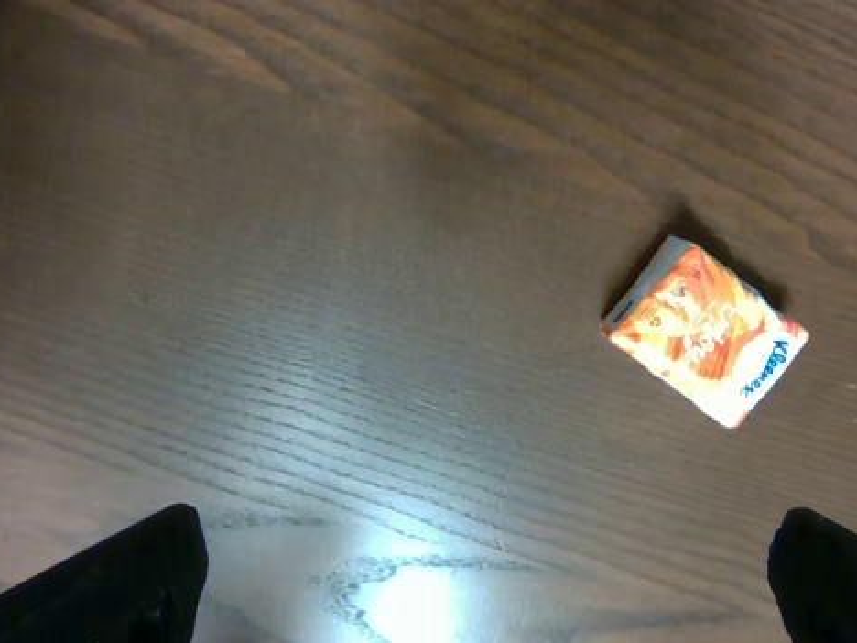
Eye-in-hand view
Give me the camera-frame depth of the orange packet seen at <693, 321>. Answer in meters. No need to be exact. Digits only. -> 0.25
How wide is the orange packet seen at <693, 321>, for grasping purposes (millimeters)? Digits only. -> 52
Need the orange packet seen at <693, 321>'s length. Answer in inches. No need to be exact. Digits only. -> 3
